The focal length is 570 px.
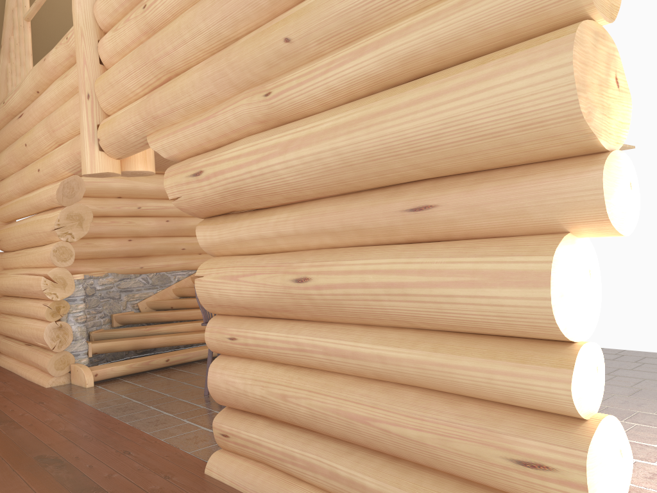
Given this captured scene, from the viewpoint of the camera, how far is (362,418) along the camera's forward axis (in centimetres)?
305

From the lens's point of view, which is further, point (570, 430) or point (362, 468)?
point (362, 468)

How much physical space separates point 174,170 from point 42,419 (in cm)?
341

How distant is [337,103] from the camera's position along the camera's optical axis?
335 cm

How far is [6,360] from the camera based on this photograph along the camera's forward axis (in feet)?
31.6

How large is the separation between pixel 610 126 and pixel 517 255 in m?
0.63

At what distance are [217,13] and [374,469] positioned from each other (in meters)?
3.24

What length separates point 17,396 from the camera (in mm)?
7308

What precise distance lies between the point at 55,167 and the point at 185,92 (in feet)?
11.7

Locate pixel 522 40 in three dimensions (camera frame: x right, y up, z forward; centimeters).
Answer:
(84, 90, 247)

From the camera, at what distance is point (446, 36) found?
2642 mm

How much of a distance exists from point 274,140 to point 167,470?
269 centimetres

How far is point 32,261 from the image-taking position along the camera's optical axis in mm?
8543

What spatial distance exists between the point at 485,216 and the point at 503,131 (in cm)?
40

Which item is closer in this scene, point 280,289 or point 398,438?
point 398,438

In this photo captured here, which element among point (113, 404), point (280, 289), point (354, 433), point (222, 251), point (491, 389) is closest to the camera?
point (491, 389)

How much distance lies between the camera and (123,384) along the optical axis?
7.62 meters

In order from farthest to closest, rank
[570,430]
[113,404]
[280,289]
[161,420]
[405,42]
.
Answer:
[113,404] → [161,420] → [280,289] → [405,42] → [570,430]

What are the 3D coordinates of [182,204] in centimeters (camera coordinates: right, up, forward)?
(-117, 34, 457)

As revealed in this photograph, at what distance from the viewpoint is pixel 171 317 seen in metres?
9.66

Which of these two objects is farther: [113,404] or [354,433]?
[113,404]

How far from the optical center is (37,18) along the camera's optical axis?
9.61m

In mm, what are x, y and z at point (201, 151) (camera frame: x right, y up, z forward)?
(-1024, 770, 4598)
